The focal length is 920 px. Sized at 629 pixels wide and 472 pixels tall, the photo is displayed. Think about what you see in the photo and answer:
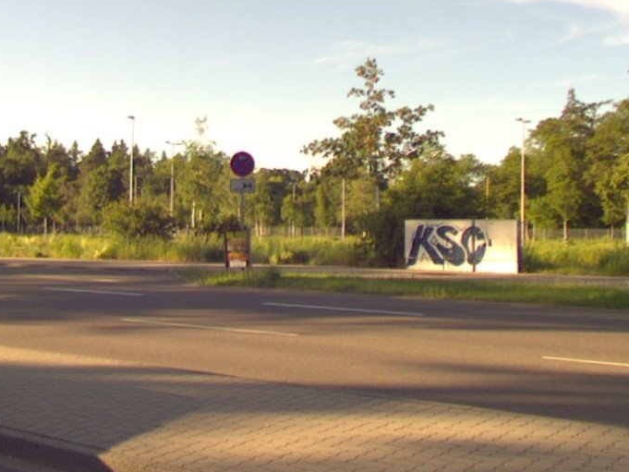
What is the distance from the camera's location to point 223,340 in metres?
11.1

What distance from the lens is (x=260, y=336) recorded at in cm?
1151

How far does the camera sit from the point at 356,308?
15.9m

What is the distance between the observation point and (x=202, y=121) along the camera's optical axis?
55245mm

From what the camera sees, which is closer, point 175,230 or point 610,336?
point 610,336

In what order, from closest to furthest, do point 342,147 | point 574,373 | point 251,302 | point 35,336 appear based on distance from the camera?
1. point 574,373
2. point 35,336
3. point 251,302
4. point 342,147

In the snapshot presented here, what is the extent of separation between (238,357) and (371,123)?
2012 cm

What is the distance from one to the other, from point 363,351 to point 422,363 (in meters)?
1.00

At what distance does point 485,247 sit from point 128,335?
16.1m

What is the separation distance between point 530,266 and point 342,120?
7547 millimetres

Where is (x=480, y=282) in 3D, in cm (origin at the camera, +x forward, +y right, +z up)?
(2262, 378, -104)

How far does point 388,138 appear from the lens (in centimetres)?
2992

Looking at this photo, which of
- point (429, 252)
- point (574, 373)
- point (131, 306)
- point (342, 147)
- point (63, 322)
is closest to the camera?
point (574, 373)

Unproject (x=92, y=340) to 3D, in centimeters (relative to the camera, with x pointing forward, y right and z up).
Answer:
(1101, -270, -124)

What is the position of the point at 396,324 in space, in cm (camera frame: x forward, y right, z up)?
(1338, 111, -120)

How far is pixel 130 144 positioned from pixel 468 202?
3347 centimetres

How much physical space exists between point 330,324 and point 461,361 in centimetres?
365

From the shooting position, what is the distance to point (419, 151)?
29.9 metres

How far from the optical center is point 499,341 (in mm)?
11606

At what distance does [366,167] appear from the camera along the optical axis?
3021 centimetres

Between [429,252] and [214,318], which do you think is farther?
[429,252]

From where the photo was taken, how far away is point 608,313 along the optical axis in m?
16.2

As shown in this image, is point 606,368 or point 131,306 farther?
point 131,306
